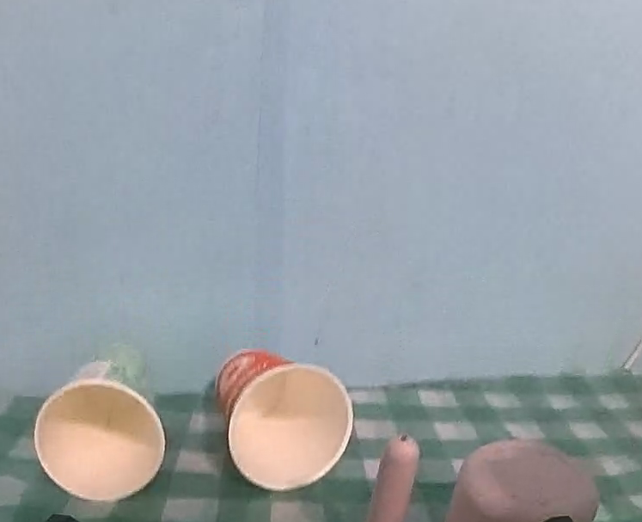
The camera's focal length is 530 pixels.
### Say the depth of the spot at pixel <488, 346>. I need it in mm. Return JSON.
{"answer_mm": 518}

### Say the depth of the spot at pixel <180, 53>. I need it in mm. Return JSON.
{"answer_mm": 404}

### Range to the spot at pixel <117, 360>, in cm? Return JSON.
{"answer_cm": 36.7}

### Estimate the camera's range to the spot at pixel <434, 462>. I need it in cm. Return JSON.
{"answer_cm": 37.9}

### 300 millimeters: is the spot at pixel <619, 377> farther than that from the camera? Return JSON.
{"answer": true}

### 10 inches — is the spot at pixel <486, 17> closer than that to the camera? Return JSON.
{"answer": false}

